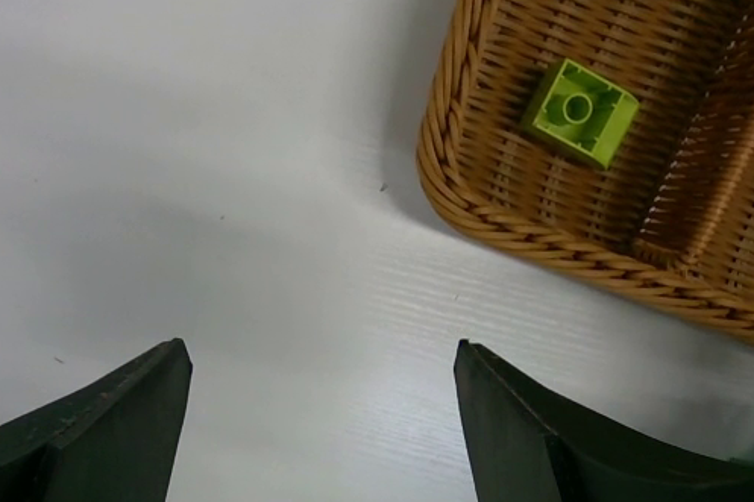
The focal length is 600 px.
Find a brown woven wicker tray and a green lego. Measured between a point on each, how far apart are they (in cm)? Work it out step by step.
Brown woven wicker tray: pixel (703, 223), depth ≈ 24.0 cm
Green lego: pixel (578, 112), depth ≈ 26.5 cm
Difference across the image ≈ 6.6 cm
Depth difference = 26.5 - 24.0 = 2.5 cm
Distance = √(difference across the image² + depth difference²) = √(6.6² + 2.5²) = 7.1 cm
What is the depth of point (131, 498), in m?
0.111
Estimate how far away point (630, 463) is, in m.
0.073
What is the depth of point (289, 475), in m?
0.323
